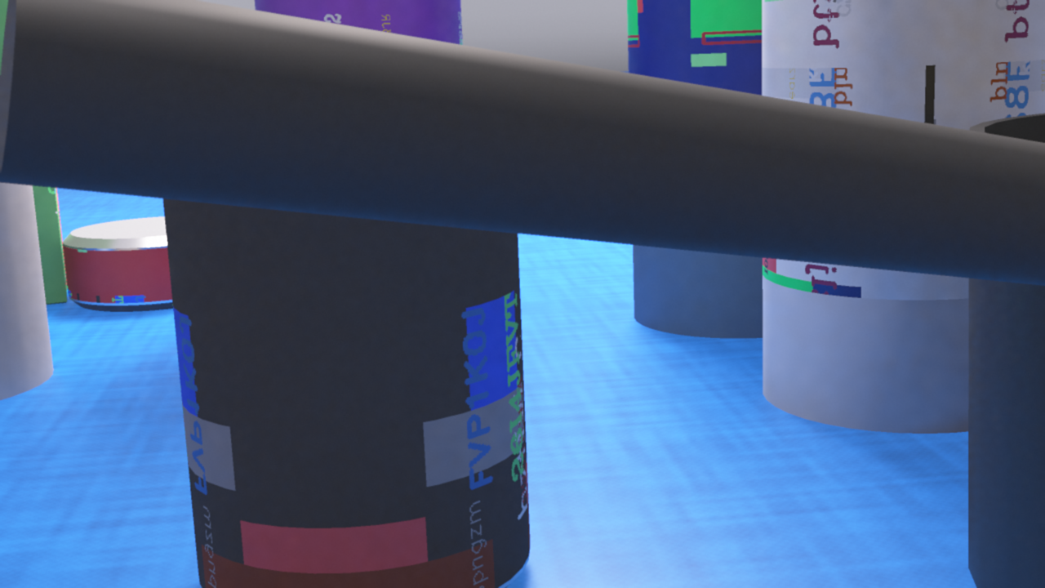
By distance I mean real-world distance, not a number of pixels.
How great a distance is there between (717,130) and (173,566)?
0.19 metres

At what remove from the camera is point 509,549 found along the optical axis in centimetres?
26.5

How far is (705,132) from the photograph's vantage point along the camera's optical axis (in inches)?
6.09

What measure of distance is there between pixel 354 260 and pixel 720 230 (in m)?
0.09

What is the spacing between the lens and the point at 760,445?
363 mm

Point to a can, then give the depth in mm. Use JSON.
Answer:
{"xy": [349, 399], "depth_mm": 239}

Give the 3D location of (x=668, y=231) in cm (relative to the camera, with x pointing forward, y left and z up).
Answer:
(15.8, -1.8, 0.8)

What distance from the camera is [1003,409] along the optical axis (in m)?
0.24

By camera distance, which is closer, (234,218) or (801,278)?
(234,218)

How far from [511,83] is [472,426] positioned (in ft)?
0.39

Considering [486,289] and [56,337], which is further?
[56,337]

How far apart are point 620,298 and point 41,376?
253 mm

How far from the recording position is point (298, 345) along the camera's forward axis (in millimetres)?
237

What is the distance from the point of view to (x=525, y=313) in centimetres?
55.5

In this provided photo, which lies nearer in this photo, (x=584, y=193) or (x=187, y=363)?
(x=584, y=193)

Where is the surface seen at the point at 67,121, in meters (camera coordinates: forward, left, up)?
(0.123, 0.045, 0.017)

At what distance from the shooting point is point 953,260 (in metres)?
0.18

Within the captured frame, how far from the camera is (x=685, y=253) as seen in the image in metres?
0.49
